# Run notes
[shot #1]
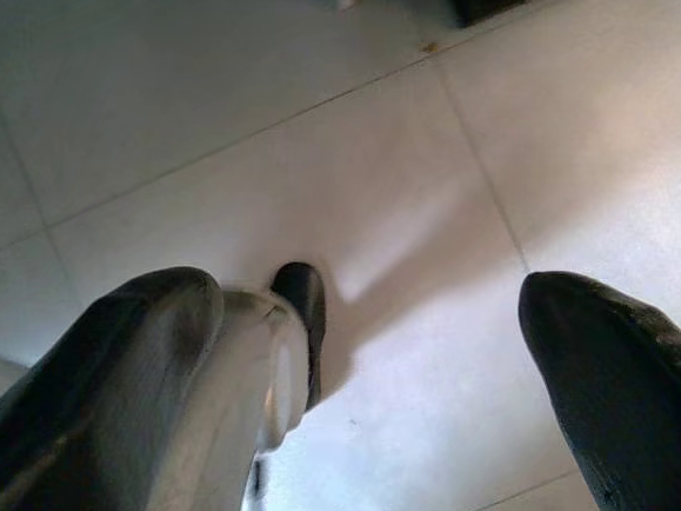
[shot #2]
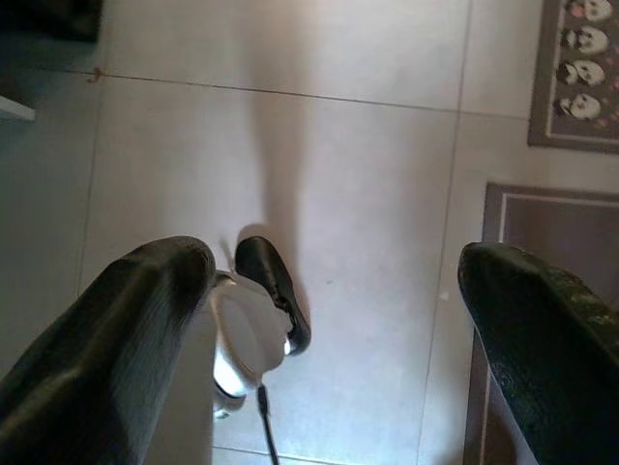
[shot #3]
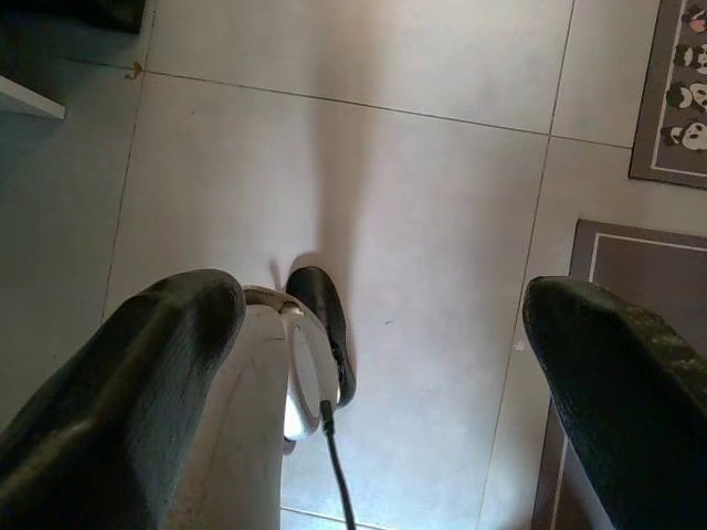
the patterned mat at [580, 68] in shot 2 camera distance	604 mm
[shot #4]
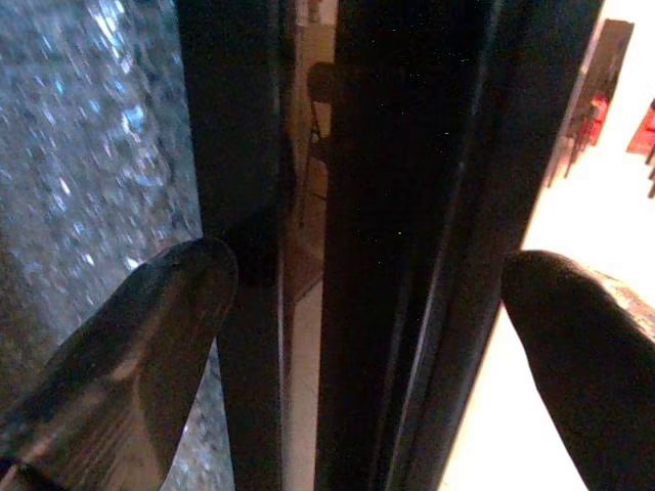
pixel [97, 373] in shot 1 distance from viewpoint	61 mm
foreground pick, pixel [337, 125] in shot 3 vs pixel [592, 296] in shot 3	pixel [592, 296] in shot 3
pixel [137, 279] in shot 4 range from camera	71 mm
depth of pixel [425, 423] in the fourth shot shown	142 mm
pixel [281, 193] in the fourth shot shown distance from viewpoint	92 mm
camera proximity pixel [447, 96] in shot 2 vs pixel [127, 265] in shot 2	pixel [127, 265] in shot 2
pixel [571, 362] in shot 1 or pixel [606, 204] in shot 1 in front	pixel [571, 362] in shot 1
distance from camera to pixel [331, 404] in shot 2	649 mm
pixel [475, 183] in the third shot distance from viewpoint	611 mm
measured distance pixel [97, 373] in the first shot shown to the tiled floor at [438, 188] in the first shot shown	566 mm
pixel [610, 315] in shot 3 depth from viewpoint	73 mm
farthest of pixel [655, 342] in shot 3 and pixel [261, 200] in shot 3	pixel [261, 200] in shot 3
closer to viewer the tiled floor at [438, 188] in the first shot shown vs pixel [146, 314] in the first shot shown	pixel [146, 314] in the first shot shown
